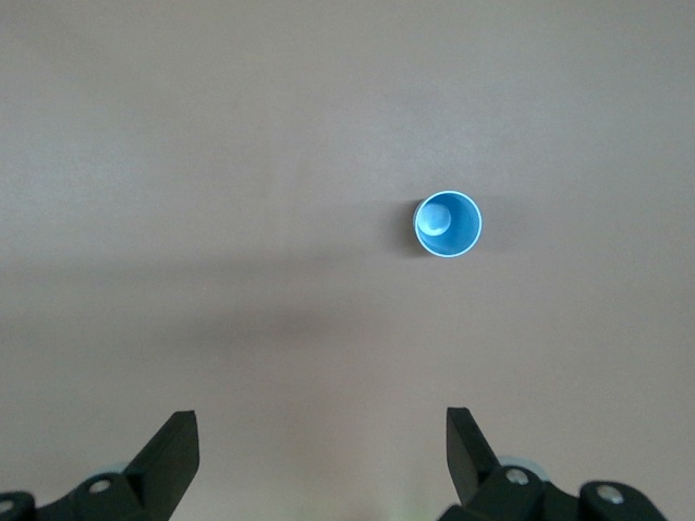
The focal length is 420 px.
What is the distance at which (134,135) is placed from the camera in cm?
60.2

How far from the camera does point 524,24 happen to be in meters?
0.556

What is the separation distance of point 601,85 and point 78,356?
86.2 cm

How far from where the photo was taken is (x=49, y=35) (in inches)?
23.03

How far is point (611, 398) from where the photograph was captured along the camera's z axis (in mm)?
631

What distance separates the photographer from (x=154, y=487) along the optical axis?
11.8 centimetres

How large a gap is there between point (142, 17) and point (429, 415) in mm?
707

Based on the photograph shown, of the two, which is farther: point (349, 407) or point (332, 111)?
point (349, 407)

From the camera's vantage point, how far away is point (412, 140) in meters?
0.587

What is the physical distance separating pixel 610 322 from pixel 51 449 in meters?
0.900

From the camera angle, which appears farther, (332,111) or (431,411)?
(431,411)

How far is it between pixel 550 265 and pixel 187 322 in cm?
54.4

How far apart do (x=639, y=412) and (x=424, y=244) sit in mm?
433

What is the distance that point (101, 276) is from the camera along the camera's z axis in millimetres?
635

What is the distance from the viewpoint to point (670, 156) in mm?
573

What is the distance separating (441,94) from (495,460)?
1.796 ft

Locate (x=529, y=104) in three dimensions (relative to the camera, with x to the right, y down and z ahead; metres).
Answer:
(0.250, -0.214, 0.572)

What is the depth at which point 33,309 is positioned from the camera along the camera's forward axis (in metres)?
0.648

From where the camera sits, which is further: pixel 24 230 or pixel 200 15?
pixel 24 230

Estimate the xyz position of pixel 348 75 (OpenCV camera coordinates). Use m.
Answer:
(0.001, -0.253, 0.577)

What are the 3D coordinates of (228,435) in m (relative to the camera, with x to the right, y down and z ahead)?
(-0.190, 0.278, 0.667)
